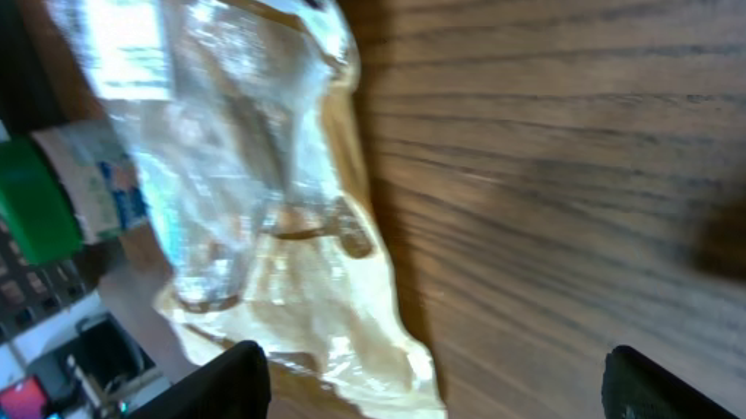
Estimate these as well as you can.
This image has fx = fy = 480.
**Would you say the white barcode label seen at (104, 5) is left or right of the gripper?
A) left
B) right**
A)

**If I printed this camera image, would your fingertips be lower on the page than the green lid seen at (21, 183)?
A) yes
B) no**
A)

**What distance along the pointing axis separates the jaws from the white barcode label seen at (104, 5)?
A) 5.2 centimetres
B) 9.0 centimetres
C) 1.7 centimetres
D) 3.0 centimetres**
B)

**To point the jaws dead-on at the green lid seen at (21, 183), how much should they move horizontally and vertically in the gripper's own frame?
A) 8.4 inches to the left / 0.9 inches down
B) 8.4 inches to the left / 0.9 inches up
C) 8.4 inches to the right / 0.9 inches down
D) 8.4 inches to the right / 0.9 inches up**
A)

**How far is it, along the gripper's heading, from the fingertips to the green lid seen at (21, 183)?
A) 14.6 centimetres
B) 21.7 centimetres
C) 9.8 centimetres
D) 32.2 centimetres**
A)

